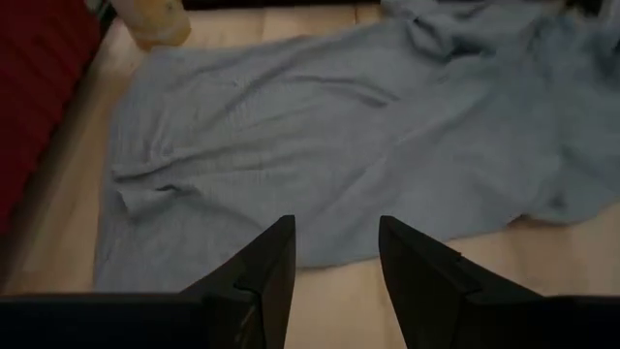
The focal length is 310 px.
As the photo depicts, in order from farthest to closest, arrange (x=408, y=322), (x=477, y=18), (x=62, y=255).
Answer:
(x=477, y=18)
(x=62, y=255)
(x=408, y=322)

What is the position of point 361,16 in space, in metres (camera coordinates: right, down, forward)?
(0.075, -0.244, 0.475)

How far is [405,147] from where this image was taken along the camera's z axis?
352 mm

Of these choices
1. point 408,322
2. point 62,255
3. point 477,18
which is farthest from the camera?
point 477,18

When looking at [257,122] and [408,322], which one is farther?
[257,122]

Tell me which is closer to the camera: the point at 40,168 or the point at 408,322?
the point at 408,322

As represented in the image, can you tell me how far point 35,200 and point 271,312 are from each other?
398mm

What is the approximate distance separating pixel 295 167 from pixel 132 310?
1.022ft

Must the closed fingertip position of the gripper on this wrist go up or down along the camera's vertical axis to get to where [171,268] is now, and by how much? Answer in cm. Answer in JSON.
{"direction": "down", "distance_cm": 6.7}

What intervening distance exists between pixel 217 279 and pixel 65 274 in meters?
0.33

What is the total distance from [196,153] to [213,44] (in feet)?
0.64

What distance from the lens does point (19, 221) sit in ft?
1.07

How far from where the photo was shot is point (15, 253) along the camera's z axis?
0.31 metres

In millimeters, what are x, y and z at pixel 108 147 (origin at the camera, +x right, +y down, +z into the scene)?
(-242, -35, 368)

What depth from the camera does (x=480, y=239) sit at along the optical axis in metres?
0.30

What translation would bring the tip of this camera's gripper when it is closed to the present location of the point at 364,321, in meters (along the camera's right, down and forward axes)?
(0.035, 0.105, 0.159)

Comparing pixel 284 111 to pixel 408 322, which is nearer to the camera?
pixel 408 322

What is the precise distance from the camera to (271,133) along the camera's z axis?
1.214ft

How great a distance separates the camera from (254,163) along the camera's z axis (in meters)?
0.35

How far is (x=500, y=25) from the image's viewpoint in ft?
1.49

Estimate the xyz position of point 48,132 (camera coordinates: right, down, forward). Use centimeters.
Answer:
(-27.8, -4.7, 32.7)

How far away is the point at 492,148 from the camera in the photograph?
1.142ft

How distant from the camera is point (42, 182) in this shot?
349 millimetres

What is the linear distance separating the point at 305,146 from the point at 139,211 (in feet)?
0.62

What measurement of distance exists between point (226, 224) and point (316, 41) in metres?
0.28

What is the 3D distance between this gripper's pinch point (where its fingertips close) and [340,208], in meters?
0.21

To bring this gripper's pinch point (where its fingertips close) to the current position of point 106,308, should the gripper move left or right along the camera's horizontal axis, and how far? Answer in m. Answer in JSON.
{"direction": "left", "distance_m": 0.033}
